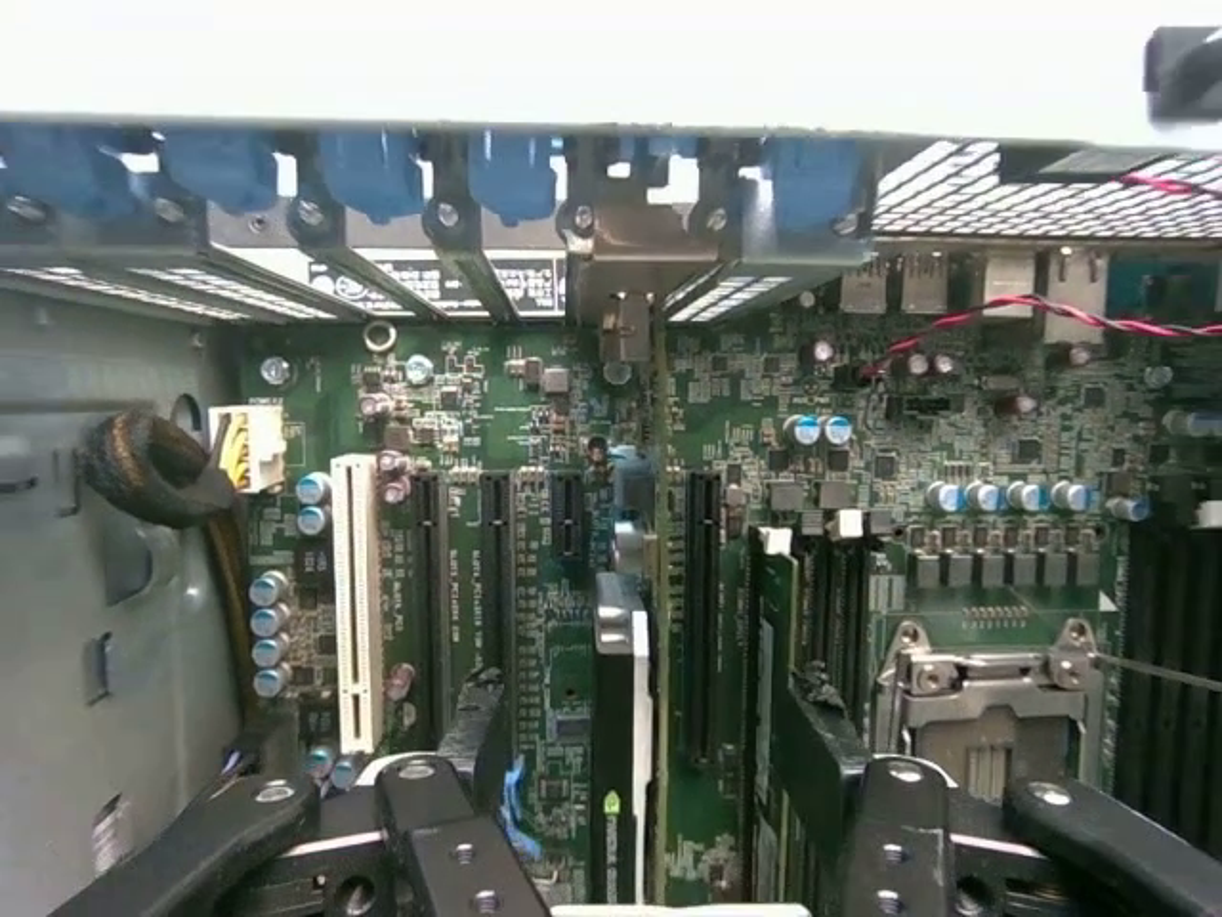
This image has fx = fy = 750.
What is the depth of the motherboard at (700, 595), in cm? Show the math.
Real size ≈ 27.0 cm
Endpoints: (257, 643), (1125, 550)
Apparent size = √((1125 − 257)² + (643 − 550)²) = 873 px
Depth = focal length × real size / apparent size = 750 × 27.0 / 873 = 23.2 cm
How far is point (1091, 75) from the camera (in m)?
0.08
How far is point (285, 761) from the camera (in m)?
0.22
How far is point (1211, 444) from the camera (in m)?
0.24
